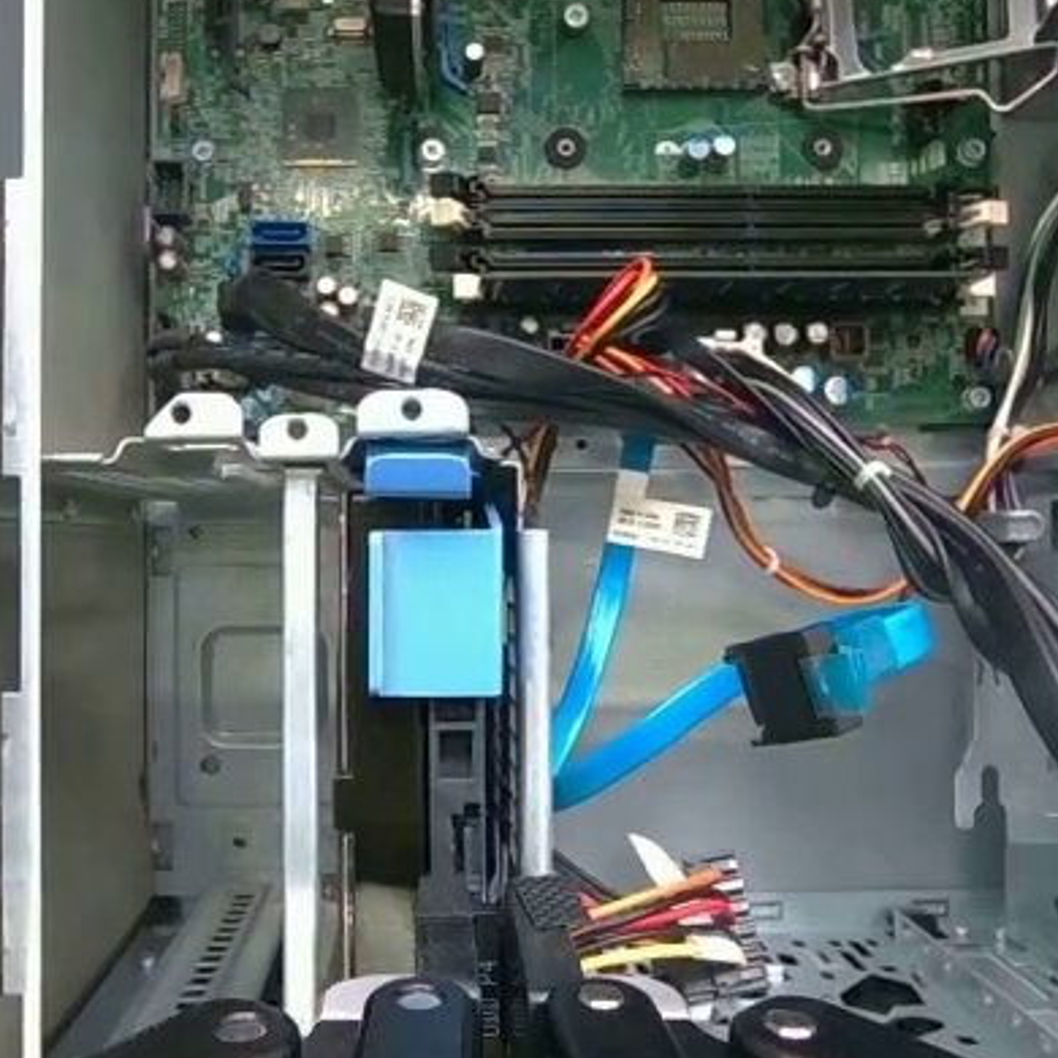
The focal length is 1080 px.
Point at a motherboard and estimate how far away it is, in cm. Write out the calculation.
Position in the image: (478, 80)
Endpoints: (153, 138), (991, 138)
Apparent size = 991 - 153 = 838 px
True size ~ 24.5 cm
Depth = focal length * true size / apparent size = 1080 * 24.5 / 838 = 31.6 cm
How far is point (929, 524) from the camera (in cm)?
24.4
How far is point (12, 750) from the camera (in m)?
0.159
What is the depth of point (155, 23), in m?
0.313
